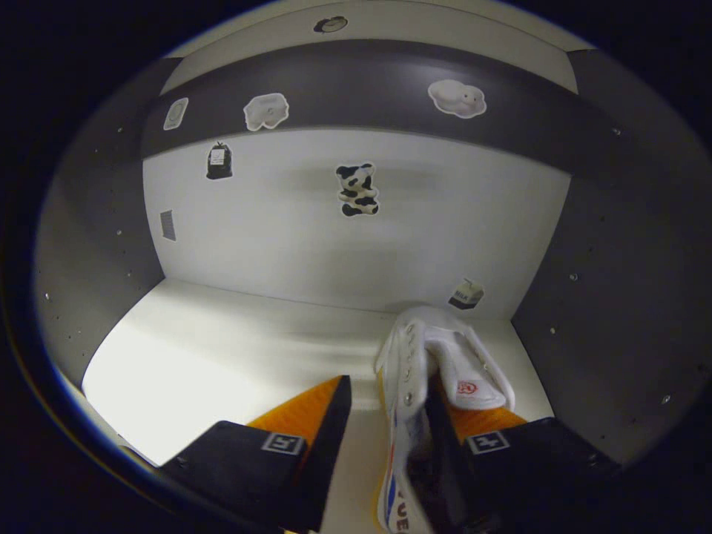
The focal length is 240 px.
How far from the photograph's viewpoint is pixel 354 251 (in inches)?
9.09

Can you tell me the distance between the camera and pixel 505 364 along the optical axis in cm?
18.9

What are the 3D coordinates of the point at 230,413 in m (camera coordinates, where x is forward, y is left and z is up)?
(0.137, 0.106, -0.129)

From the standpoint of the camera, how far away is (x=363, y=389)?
17.3 cm

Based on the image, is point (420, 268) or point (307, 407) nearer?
point (307, 407)

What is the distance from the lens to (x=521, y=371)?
176 mm

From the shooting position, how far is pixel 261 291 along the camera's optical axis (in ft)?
0.904

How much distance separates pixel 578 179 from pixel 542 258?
107 mm

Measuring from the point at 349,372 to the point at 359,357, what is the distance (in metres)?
0.021

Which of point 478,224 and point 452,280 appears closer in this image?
point 478,224

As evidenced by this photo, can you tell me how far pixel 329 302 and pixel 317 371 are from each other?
0.323 ft

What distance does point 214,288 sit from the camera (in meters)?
0.286

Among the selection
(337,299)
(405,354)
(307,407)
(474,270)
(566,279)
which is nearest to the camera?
(307,407)

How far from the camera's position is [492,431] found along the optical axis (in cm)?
6.3

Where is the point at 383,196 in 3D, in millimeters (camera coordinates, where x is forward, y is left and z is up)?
(198, -23, 70)

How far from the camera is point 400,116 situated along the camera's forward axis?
157mm

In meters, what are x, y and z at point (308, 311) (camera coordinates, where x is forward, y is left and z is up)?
(0.263, 0.055, -0.057)

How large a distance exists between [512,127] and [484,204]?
0.091 metres

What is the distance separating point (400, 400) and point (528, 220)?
212 mm

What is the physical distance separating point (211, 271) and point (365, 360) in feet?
0.748

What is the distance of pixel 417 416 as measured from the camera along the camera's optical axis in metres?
0.095

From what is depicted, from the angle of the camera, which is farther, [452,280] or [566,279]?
[452,280]

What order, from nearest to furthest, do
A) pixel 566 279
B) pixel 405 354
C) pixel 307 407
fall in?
pixel 307 407
pixel 405 354
pixel 566 279
